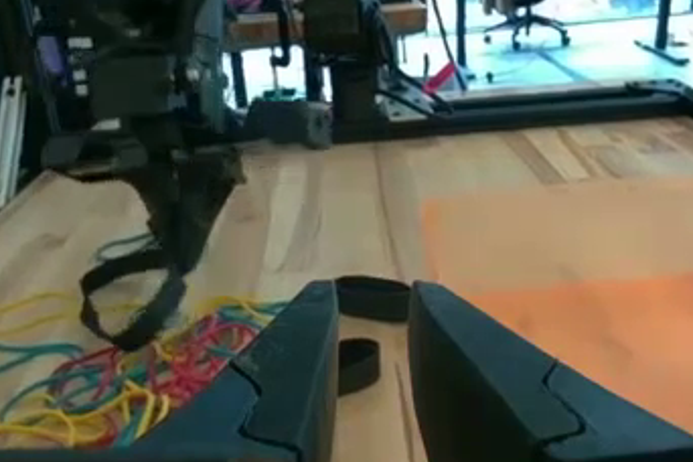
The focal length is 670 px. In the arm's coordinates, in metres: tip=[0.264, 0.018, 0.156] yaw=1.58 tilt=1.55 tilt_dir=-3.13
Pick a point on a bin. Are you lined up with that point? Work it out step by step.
Bin: pixel (669, 278)
Going straight down, the gripper lands: below the picture
Offset right in the picture ≈ 0.196 m
Offset up in the picture ≈ 0.285 m
Picture right, in the arm's axes = (cos(yaw), sin(yaw)) = (cos(1.58), sin(1.58)) = (-0.009, 1.000)
Picture up, in the arm's axes = (-sin(yaw), cos(yaw)) = (-1.000, -0.009)
Move = offset right * picture right + offset up * picture up = 0.196 * (-0.009, 1.000) + 0.285 * (-1.000, -0.009) = (-0.287, 0.193) m
Target = tip + move = (0.264, 0.018) + (-0.287, 0.193) = (-0.023, 0.211) m
Distance to move = sqrt((-0.287)^2 + 0.193^2) = 0.346 m
Lined up (within 0.02 m)? 0.346 >= 0.02, so no
